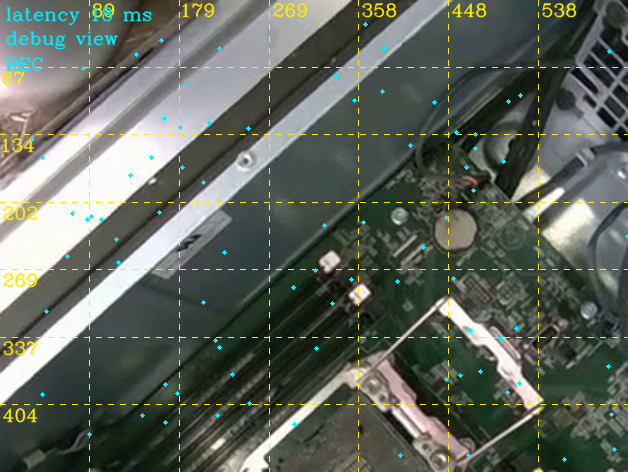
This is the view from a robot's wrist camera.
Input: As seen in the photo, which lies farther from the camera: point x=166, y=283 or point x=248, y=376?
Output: Point x=248, y=376.
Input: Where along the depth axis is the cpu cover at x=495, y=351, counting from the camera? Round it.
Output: 32 centimetres.
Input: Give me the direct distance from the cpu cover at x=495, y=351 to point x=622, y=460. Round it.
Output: 8 centimetres.
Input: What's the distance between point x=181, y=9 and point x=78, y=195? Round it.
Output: 11 centimetres.
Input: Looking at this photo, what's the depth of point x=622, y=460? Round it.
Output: 30 centimetres.
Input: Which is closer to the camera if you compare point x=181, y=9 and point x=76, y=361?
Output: Point x=76, y=361.
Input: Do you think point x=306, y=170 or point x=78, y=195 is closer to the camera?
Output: Point x=306, y=170.
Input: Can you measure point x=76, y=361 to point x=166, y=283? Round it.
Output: 4 centimetres.
